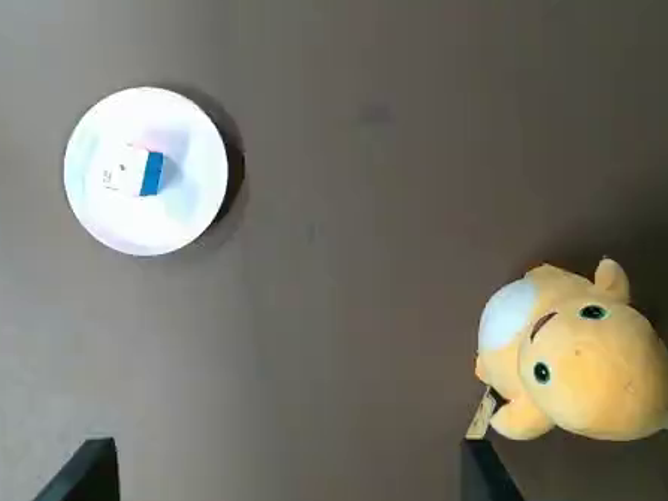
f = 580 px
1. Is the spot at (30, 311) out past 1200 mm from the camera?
no
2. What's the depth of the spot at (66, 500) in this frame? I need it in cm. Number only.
11
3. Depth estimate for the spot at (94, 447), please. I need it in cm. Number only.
13
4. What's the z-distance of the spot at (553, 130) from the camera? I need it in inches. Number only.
25
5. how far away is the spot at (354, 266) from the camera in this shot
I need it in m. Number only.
0.64
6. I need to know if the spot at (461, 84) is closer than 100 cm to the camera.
yes
